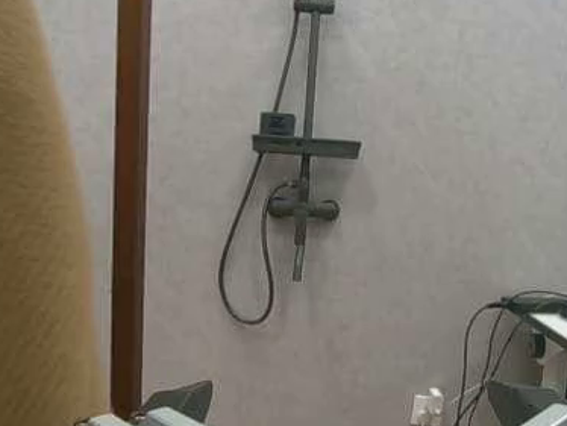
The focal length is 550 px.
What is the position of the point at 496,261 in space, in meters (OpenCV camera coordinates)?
(0.594, 0.135, 1.497)

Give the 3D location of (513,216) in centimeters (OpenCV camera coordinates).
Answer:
(63.5, 0.9, 148.9)

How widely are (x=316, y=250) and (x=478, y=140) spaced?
21.10 inches

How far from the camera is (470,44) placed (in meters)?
1.473

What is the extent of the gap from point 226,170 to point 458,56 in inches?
27.48

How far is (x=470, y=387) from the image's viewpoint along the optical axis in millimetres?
1515

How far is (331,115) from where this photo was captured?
4.943 feet

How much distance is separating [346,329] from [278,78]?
2.364 feet

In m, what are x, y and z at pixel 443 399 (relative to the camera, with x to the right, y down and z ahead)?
(0.459, 0.533, 1.523)

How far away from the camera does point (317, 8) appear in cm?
143.0

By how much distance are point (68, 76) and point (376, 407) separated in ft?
4.143

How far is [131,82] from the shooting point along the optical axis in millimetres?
883

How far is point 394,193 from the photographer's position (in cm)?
150.6

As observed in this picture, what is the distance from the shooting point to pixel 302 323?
154.4 cm

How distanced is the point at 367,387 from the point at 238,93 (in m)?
0.900

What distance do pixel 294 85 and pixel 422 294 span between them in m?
0.674

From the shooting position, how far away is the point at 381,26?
1.485 metres

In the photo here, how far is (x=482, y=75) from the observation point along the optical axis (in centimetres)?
147.5
